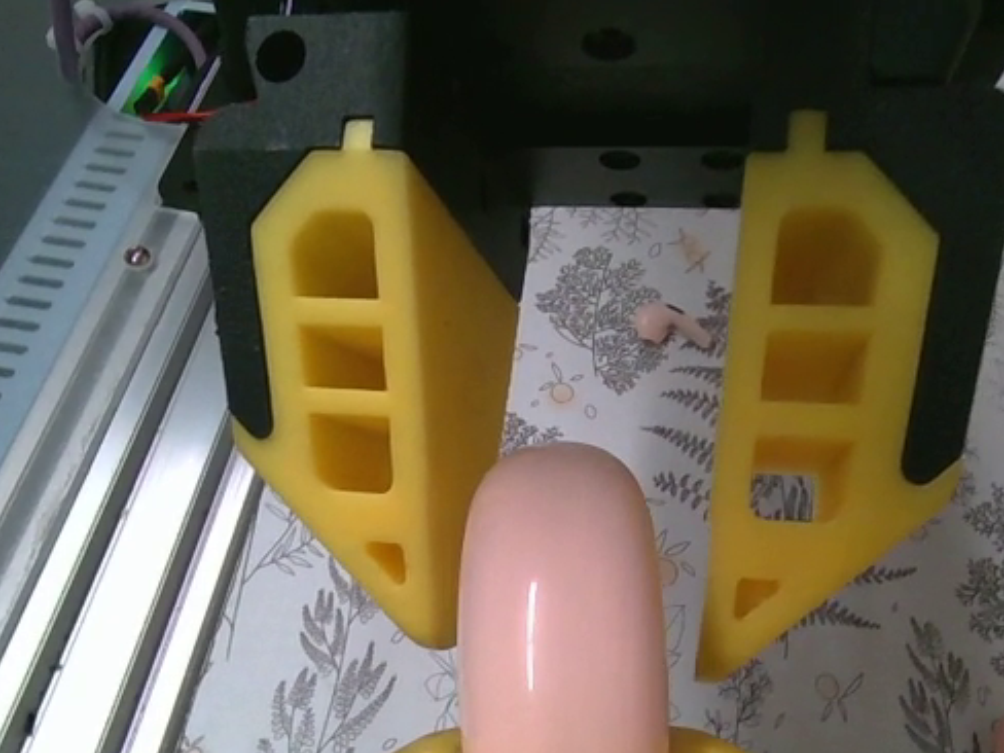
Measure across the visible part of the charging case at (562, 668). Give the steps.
Real span ≈ 2.0 cm
Edges: (457, 668), (665, 668)
Apparent span = 665 - 457 = 208 px
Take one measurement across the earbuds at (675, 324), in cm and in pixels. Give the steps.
Real span ≈ 2.9 cm
Edges: (634, 321), (704, 327)
Apparent span = √((704 - 634)² + (327 - 321)²) = 70 px
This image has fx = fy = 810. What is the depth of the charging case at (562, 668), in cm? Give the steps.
Distance from the camera = focal length · real span / apparent span = 810 · 2.0 / 208 = 7.8 cm
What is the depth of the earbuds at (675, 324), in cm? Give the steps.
Distance from the camera = focal length · real span / apparent span = 810 · 2.9 / 70 = 33.6 cm
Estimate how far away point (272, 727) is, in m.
0.249
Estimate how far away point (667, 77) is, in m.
0.109
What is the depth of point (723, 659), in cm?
9.6
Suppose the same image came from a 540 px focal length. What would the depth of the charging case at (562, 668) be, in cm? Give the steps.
Distance from the camera = focal length · real span / apparent span = 540 · 2.0 / 208 = 5.2 cm
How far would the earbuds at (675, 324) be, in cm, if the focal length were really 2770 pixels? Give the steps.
Distance from the camera = focal length · real span / apparent span = 2770 · 2.9 / 70 = 114.8 cm
